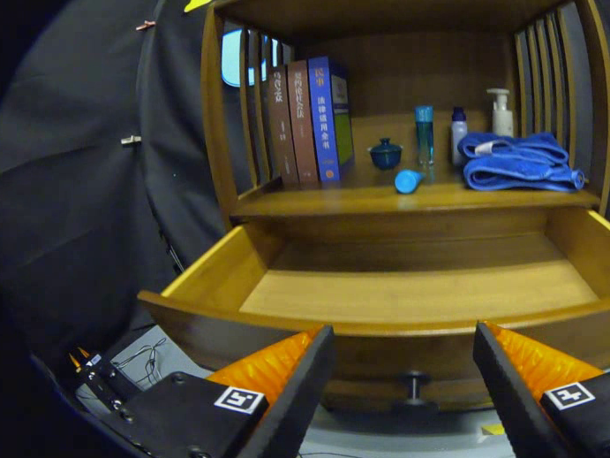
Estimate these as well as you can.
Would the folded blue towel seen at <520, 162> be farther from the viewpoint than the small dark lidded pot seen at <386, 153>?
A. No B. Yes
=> A
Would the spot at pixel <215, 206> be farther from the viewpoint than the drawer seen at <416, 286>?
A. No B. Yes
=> B
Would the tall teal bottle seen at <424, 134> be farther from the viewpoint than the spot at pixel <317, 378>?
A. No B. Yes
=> B
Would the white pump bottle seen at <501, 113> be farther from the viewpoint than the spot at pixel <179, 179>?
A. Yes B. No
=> B
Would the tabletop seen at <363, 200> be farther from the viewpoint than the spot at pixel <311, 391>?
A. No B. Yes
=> B
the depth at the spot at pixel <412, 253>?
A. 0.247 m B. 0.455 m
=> B
